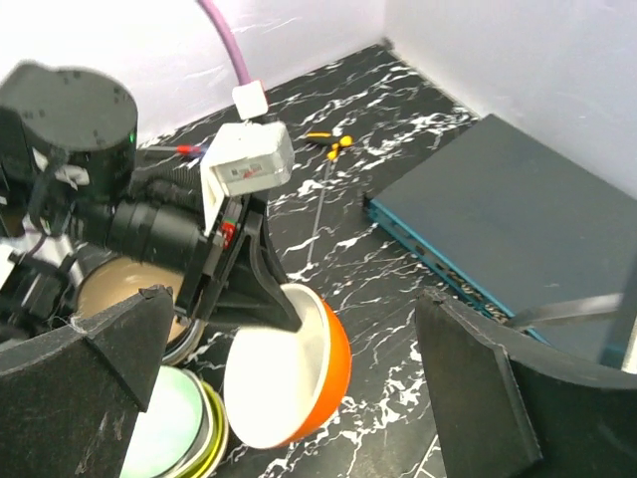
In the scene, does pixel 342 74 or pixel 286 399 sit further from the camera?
pixel 342 74

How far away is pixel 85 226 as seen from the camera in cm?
27.7

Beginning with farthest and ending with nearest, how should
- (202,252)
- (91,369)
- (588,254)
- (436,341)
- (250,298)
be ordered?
(588,254), (250,298), (202,252), (436,341), (91,369)

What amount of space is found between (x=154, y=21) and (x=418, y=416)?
666mm

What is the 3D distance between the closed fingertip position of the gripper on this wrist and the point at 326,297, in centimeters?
45.2

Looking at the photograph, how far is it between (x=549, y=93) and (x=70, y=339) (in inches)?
30.37

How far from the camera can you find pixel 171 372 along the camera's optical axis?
1.397 ft

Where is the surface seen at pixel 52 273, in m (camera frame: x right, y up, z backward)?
(-0.303, -0.039, -0.484)

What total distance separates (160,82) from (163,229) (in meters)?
0.531

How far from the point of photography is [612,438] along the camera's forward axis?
0.178ft

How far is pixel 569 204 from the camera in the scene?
62.6cm

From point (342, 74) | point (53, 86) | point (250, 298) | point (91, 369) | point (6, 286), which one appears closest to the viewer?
point (91, 369)

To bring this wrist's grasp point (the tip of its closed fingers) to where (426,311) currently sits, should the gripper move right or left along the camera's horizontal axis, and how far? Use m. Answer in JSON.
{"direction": "right", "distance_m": 0.043}

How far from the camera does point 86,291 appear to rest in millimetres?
447

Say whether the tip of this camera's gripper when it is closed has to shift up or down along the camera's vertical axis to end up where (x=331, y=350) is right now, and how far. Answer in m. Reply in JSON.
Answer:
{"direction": "down", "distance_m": 0.053}

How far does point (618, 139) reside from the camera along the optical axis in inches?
24.84

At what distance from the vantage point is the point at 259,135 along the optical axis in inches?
9.88

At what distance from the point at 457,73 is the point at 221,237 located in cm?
71.4

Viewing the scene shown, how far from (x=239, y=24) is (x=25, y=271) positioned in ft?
1.695

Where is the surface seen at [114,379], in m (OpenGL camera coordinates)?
(-0.050, -0.035, -0.105)

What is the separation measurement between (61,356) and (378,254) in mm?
568

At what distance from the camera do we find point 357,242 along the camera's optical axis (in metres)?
0.647

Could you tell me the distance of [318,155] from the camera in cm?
75.0

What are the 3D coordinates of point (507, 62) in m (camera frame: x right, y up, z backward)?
(0.316, 0.296, -0.724)

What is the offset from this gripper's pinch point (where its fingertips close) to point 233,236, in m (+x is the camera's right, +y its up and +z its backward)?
(-0.045, 0.021, -0.128)

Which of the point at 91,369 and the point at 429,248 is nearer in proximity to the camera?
the point at 91,369

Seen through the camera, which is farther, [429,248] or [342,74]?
[342,74]
